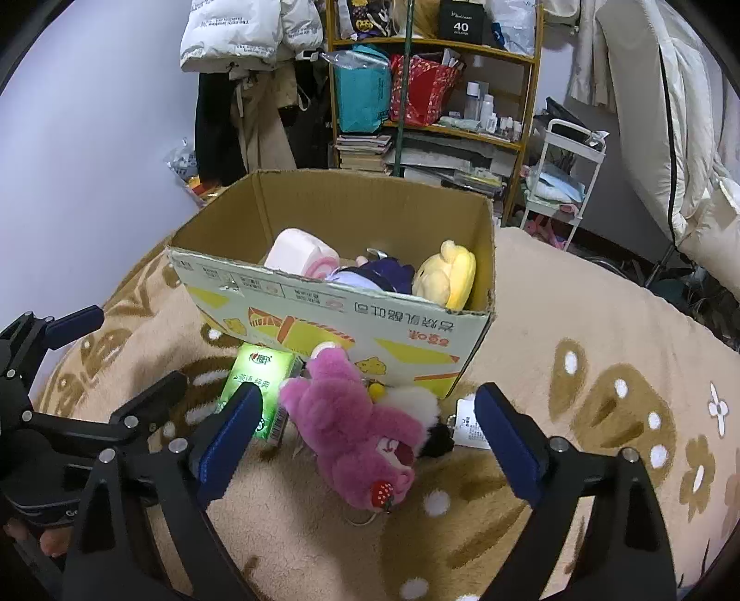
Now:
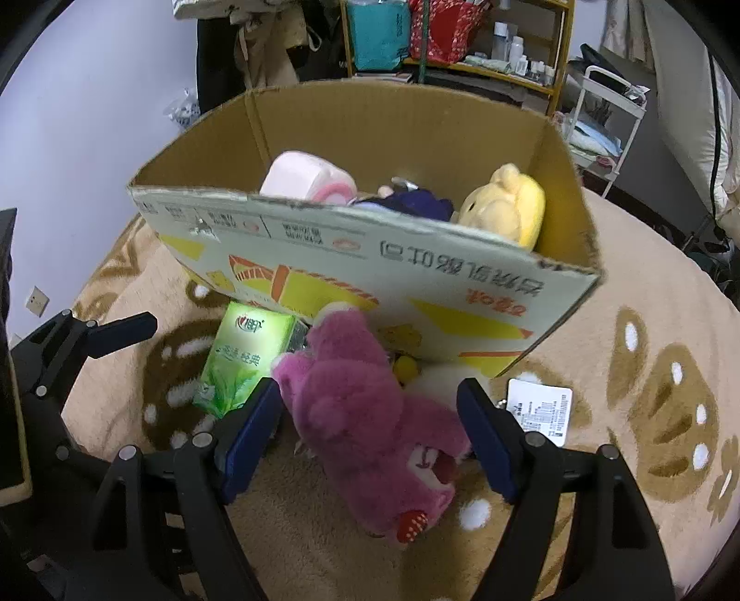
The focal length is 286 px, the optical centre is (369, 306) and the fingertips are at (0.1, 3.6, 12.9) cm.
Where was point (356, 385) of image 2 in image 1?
[340, 392]
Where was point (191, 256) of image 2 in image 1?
[213, 305]
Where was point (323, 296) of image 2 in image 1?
[317, 338]
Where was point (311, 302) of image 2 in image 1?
[307, 343]
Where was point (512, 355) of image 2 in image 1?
[451, 377]
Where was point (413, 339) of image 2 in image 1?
[380, 368]
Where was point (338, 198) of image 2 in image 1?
[326, 267]
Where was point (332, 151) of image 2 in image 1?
[321, 226]
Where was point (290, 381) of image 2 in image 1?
[293, 397]
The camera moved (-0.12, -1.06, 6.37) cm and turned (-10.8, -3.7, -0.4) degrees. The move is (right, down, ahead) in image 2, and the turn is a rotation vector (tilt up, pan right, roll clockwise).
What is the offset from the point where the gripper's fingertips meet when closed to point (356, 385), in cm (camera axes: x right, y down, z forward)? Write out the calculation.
Same point in image 1: (340, 392)
Lens distortion: small
With the camera's turn undone = (340, 392) rotated by (10.8, 3.7, 0.4) degrees = (359, 335)
Shift in y = 335 - 385 = -50 px
Pixels from centre = 335 - 306 = 29 px
Depth = (focal length * move down - pixels from centre * move ahead) / shift = (286 * (-1.06) - 29 * 6.37) / (-50) = (-303.16 - 184.73) / (-50) = -487.89 / (-50) = 9.8 cm
Right of the camera = (x - centre x) * depth / focal length = (356 - 369) * 9.8 / 286 = -0.4 cm
Down from the camera = (y - centre y) * depth / focal length = (385 - 306) * 9.8 / 286 = 2.7 cm
From the fingertips = (right, down, depth) - fingertips = (-0.4, 2.7, 9.8) - (0.1, 3.6, 12.9) = (-0.5, -0.9, -3.1) cm
Between the fingers? maybe
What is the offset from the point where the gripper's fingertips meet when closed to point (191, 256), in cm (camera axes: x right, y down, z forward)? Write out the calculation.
Same point in image 1: (213, 305)
Lens distortion: too large to triangulate
Estimated depth: about 16.0 cm
Right of the camera: about -11.7 cm
Down from the camera: about -3.3 cm
From the fingertips = (right, down, depth) - fingertips = (-11.7, -3.3, 16.0) - (0.1, 3.6, 12.9) = (-11.8, -6.9, 3.1) cm
Between the fingers? no
